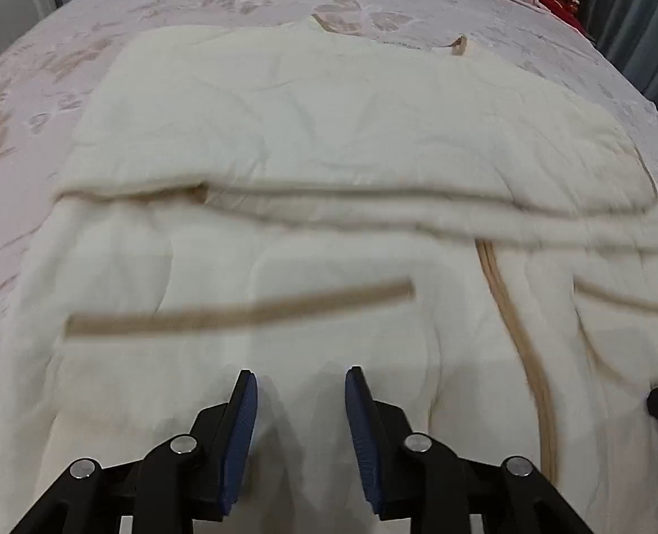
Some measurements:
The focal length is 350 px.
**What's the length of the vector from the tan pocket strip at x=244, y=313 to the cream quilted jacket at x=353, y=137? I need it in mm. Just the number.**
108

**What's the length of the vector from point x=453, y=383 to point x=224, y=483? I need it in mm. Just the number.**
100

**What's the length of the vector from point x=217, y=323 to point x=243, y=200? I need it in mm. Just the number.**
63

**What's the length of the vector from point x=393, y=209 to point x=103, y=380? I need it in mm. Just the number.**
154

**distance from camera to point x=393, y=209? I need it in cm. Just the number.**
17.3

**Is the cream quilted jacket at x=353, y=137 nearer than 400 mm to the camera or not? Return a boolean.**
true

